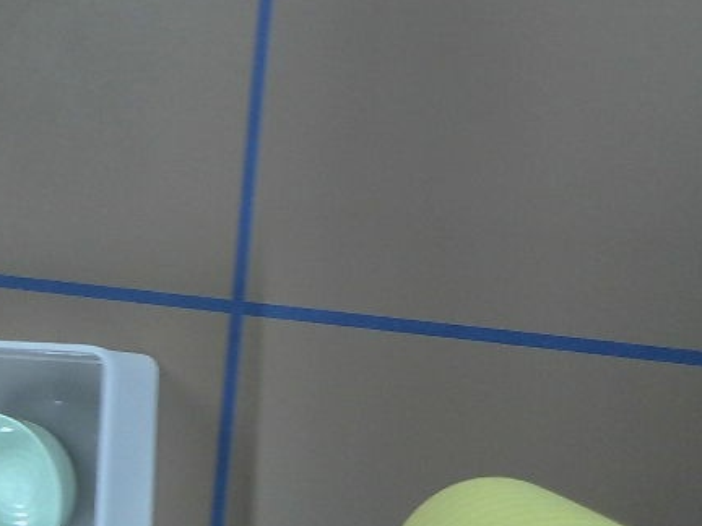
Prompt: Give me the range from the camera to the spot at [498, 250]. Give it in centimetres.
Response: Approximately 54.3 centimeters.

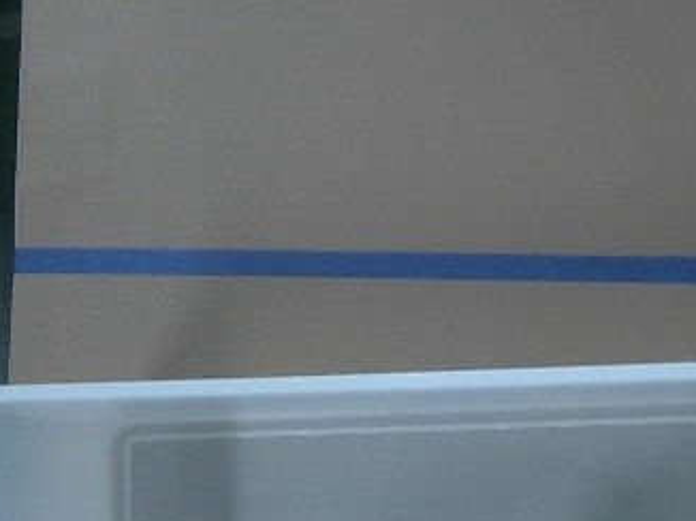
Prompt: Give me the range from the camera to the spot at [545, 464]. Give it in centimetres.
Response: Approximately 35.2 centimeters.

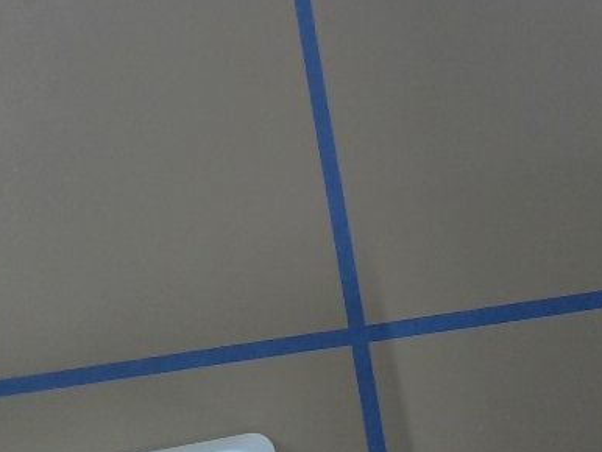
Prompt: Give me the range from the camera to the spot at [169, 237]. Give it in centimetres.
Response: Approximately 43.5 centimeters.

